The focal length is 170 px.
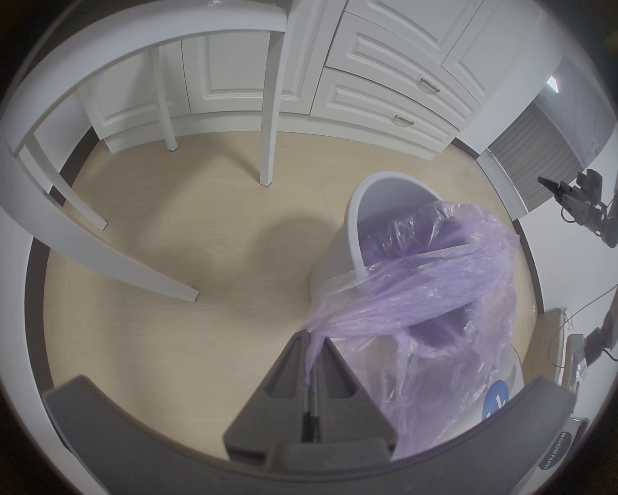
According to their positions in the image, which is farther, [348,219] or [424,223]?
[424,223]

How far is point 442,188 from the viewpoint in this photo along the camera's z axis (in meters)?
0.710

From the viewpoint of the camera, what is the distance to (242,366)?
255 mm

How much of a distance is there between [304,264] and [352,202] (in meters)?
0.245

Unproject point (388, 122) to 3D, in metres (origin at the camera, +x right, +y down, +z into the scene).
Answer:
(0.329, -0.521, 0.554)

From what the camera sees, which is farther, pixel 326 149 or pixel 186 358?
pixel 326 149

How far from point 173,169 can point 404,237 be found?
0.611m

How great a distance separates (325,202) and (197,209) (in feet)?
1.131

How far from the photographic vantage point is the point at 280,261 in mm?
367

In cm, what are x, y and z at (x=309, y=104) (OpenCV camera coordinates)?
(0.2, -48.6, 45.7)

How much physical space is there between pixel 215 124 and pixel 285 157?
0.287 metres

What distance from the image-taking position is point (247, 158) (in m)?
0.464

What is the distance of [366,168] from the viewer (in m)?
0.584

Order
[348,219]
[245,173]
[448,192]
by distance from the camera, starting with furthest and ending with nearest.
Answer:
[448,192]
[245,173]
[348,219]

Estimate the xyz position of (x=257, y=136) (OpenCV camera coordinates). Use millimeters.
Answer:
(-184, -403, 518)

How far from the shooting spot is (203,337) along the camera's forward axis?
25.7 cm

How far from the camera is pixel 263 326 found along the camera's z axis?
0.302 m

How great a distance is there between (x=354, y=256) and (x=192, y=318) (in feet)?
1.072

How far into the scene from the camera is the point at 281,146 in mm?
522

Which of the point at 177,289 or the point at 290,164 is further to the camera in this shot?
the point at 290,164

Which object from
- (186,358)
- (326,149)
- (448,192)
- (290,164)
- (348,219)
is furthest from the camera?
(448,192)

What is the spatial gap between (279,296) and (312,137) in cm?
59.0

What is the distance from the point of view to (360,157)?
1.979ft
